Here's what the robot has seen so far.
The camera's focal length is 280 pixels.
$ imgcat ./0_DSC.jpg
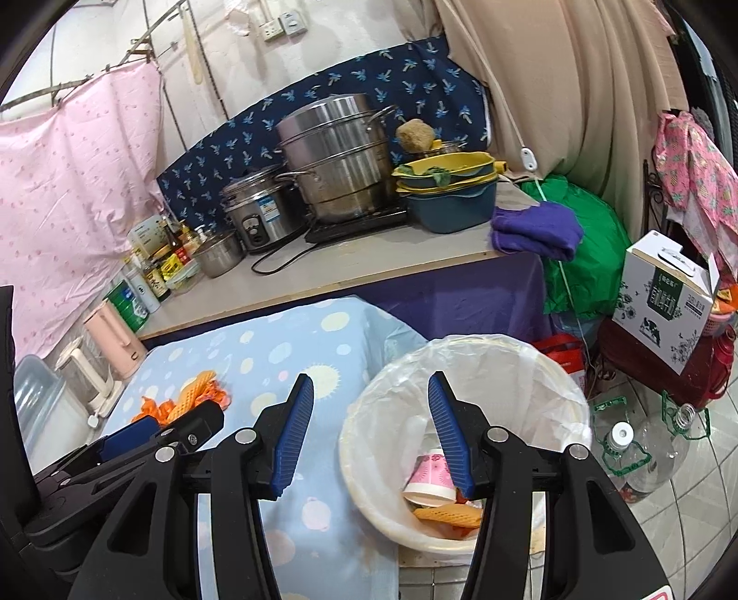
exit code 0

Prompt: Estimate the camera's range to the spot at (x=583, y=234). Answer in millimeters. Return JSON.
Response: {"value_mm": 419}

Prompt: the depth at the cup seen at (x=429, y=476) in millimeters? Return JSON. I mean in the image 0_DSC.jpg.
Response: {"value_mm": 363}

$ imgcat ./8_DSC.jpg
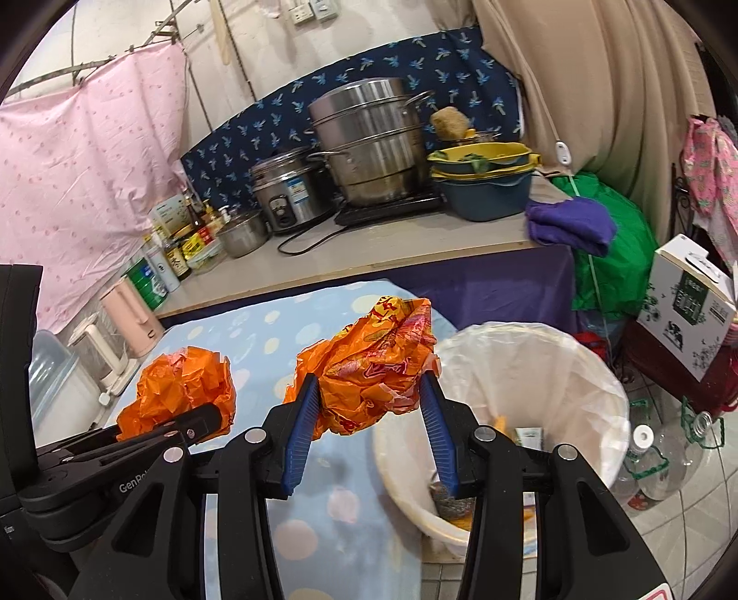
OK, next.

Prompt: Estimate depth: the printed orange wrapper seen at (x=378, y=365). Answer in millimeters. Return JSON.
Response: {"value_mm": 107}

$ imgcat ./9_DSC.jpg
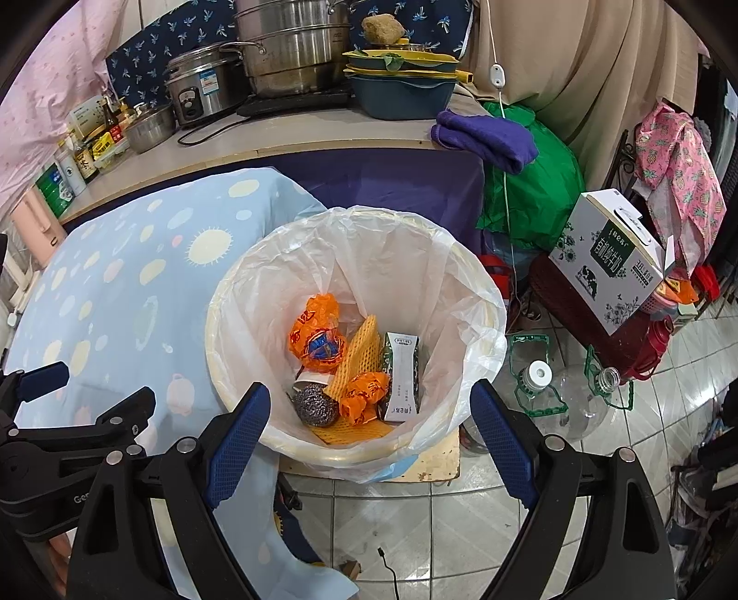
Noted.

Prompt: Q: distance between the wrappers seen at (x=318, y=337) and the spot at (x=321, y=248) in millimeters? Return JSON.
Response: {"value_mm": 104}

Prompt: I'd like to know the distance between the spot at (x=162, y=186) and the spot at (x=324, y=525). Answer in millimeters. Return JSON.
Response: {"value_mm": 1005}

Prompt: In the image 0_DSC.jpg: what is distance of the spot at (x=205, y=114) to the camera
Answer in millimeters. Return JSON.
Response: {"value_mm": 900}

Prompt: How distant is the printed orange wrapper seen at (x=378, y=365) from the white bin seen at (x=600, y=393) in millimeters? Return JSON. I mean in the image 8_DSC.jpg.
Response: {"value_mm": 254}

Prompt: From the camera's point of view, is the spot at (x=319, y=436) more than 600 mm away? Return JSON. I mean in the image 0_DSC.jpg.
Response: {"value": false}

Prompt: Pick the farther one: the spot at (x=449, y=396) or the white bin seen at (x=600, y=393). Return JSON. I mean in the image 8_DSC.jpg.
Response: {"value": "spot at (x=449, y=396)"}

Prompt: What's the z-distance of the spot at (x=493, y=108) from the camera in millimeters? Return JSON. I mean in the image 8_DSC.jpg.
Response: {"value_mm": 657}

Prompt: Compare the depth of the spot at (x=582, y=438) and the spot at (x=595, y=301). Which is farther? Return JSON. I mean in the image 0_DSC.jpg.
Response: {"value": "spot at (x=595, y=301)"}

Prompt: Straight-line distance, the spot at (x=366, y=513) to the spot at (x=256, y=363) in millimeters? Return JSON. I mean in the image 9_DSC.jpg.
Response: {"value_mm": 732}

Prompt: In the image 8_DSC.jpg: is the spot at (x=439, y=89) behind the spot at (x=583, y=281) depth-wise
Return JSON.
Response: {"value": true}

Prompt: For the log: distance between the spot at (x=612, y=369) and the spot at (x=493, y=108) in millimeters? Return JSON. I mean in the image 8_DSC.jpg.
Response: {"value_mm": 917}

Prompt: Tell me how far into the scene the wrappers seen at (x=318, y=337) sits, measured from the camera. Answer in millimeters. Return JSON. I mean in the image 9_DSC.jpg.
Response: {"value_mm": 332}

